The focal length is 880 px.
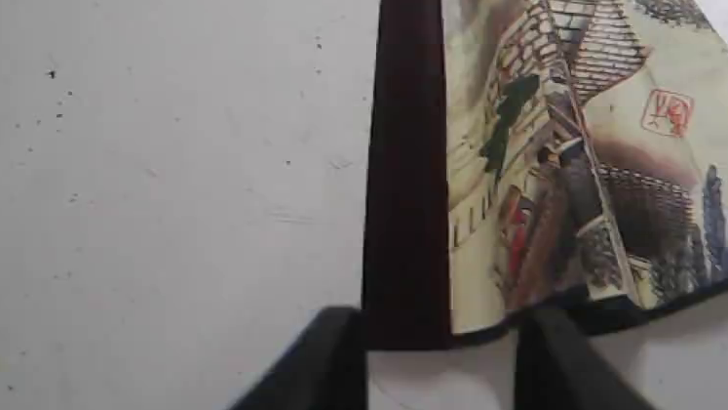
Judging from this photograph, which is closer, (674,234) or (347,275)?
(674,234)

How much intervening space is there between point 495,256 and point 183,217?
0.123 metres

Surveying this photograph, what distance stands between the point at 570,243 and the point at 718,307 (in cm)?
5.1

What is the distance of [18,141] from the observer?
1.219 ft

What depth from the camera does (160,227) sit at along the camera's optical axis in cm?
33.1

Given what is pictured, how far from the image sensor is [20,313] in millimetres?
343

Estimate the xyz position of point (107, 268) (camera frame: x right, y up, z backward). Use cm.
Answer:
(-9.3, -2.3, -33.5)

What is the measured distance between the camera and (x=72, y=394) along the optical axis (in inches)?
12.73

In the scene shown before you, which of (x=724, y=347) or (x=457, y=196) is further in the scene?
(x=457, y=196)

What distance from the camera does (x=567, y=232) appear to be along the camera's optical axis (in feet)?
0.780

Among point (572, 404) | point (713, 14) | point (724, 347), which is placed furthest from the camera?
point (713, 14)

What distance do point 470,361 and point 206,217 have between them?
0.371 ft

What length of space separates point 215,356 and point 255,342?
0.050 ft

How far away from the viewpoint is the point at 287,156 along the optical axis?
1.052 ft

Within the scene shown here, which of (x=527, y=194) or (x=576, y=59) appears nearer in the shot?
(x=527, y=194)

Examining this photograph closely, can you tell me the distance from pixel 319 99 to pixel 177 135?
0.059 meters

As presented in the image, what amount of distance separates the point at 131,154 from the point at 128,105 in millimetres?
22

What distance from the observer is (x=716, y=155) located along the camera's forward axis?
261mm

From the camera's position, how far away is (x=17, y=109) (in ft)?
1.238

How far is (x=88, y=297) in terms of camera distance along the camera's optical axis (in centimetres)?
33.4

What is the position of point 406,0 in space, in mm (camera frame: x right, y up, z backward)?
(16, 75, -321)

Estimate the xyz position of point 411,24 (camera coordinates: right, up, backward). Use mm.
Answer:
(17, 65, -317)

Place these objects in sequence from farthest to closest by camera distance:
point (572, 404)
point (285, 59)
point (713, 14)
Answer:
point (285, 59) → point (713, 14) → point (572, 404)
